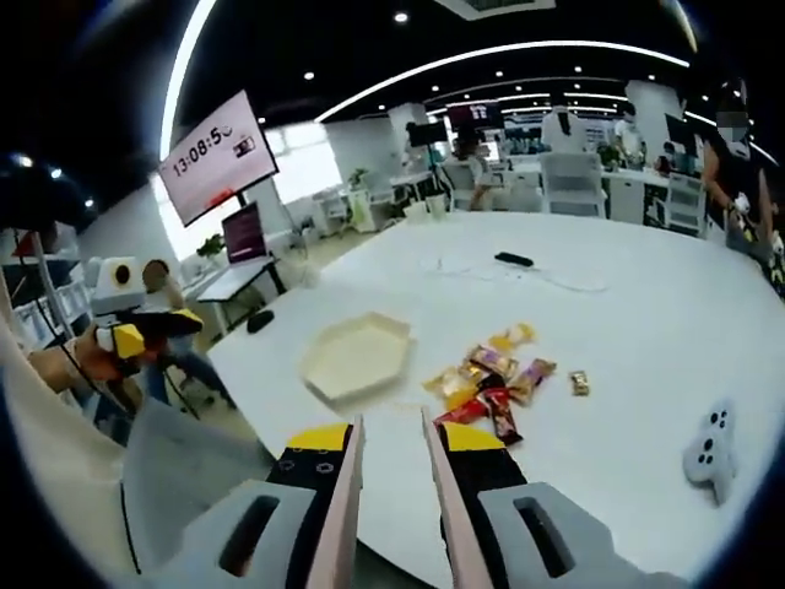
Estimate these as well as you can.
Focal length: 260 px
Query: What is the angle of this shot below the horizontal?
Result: 28°
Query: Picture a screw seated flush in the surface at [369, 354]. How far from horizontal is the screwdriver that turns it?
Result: 89°
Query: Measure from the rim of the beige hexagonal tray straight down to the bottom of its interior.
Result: 26 mm
